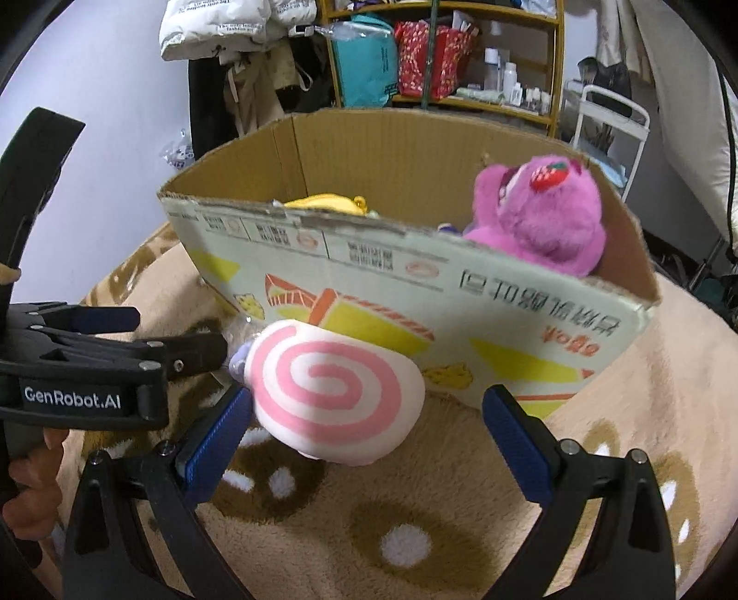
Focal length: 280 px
<question>Which one is closer to the lens, the swirl plush near 334,392 or the box near 484,295, in this image?
[A] the swirl plush [B] the box</question>
<answer>B</answer>
<question>Between point 234,411 and point 230,289, how far is it?
[A] 99 mm [B] 62 mm</question>
<answer>A</answer>
<question>Which is nearest the camera out of the pink bear near 544,221 and point 200,437?
[A] the pink bear near 544,221 [B] point 200,437</question>
<answer>B</answer>
<question>Estimate how far from the lens point 274,72 is.
[A] 674 mm [B] 1518 mm [C] 449 mm [D] 1012 mm</question>
<answer>A</answer>
<question>In this picture, how far from the camera is point 438,340?
[A] 110 mm [B] 63 mm</question>
<answer>A</answer>
